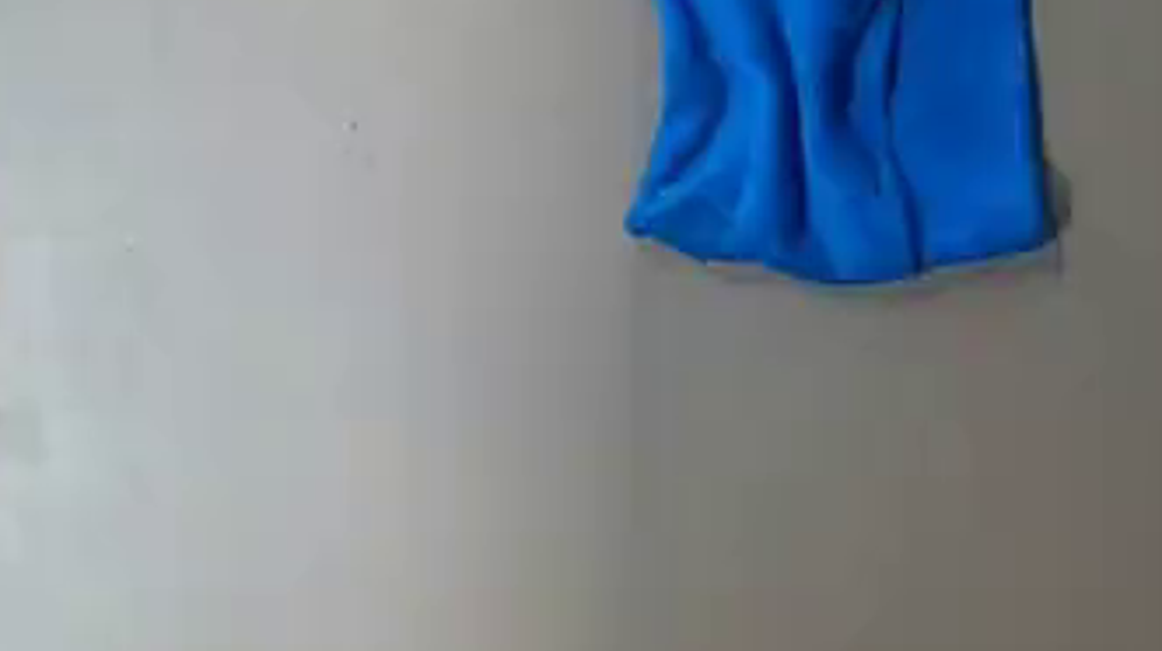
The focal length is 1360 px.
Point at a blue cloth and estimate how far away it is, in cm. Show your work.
Location: (845, 138)
Endpoints: (664, 30), (1027, 18)
Span in the image = √((1027 − 664)² + (30 − 18)²) = 363 px
True span ≈ 14.0 cm
Depth = focal length × true span / span in the image = 1360 × 14.0 / 363 = 52.5 cm
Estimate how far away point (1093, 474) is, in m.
0.562
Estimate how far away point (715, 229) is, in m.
0.535
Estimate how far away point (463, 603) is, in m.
0.588
